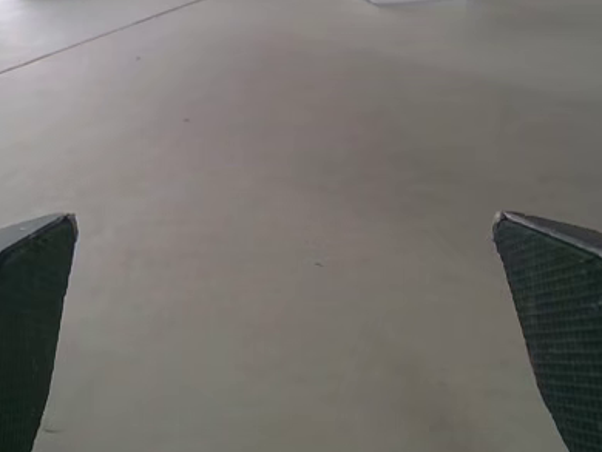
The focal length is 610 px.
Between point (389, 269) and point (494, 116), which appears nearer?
point (389, 269)

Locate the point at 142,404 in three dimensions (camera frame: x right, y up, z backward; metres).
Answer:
(-0.035, -0.039, -0.133)

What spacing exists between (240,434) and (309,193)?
0.330 feet

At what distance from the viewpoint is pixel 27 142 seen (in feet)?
0.771

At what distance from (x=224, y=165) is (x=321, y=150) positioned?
0.131 feet

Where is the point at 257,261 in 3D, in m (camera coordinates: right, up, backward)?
(-0.013, -0.010, -0.180)

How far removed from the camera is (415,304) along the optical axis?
168mm

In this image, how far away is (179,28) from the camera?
37.1 centimetres

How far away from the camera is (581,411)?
0.084 m

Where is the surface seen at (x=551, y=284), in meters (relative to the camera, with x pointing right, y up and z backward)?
(0.035, -0.008, -0.091)

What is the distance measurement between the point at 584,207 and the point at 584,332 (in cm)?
14.6

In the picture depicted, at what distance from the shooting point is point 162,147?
0.776 ft

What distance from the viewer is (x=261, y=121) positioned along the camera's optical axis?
0.261 meters

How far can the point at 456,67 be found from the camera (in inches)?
12.80

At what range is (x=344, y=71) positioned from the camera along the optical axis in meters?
0.315

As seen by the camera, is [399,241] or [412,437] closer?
[412,437]

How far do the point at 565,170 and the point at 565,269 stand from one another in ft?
0.534

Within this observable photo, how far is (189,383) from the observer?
0.140m

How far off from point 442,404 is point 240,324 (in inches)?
2.03

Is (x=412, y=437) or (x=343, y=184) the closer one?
(x=412, y=437)

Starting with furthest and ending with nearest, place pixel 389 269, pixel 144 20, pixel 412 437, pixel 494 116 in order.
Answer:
1. pixel 144 20
2. pixel 494 116
3. pixel 389 269
4. pixel 412 437

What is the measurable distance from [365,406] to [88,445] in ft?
0.194

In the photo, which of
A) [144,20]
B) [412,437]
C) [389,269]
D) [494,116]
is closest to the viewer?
[412,437]
